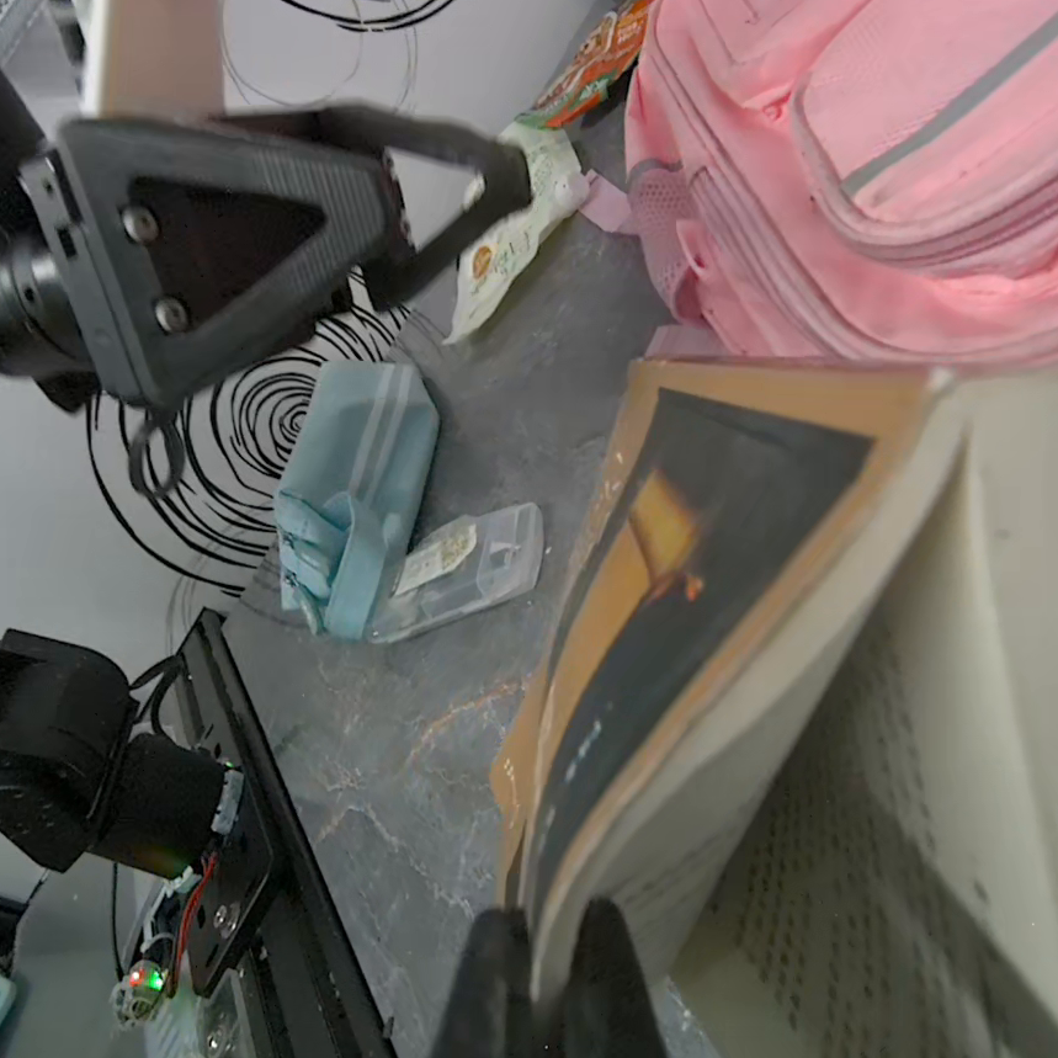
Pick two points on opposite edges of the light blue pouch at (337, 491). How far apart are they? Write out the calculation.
Real size ≈ 7.9 cm
Opposite edges: (282, 477), (416, 513)
Size in the image = √((416 − 282)² + (513 − 477)²) = 139 px
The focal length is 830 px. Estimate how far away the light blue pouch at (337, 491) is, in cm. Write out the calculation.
Depth = focal length × real size / size in the image = 830 × 7.9 / 139 = 47.2 cm
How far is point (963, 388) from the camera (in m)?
0.07
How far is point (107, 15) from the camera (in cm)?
22.4
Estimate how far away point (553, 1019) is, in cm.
7.5
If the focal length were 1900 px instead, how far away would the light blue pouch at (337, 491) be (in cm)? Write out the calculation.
Depth = focal length × real size / size in the image = 1900 × 7.9 / 139 = 108.0 cm
